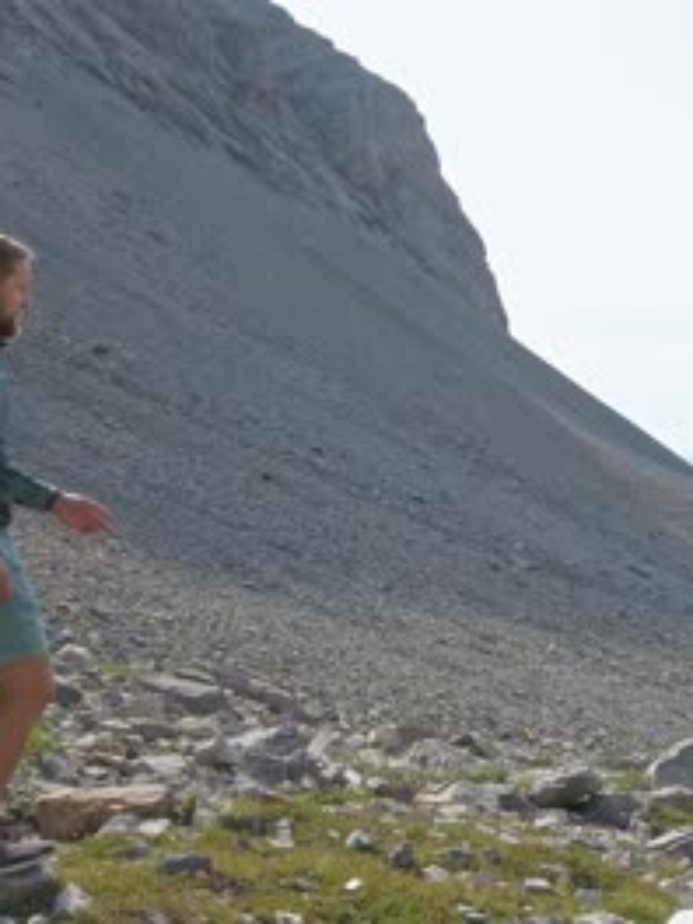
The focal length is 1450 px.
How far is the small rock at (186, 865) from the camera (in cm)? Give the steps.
Endpoints: (159, 866), (212, 863)
Physical size: about 33.0 cm
Apparent size = sqrt((212 - 159)^2 + (866 - 863)^2) = 53 px
Depth = focal length * physical size / apparent size = 1450 * 33.0 / 53 = 902.8 cm
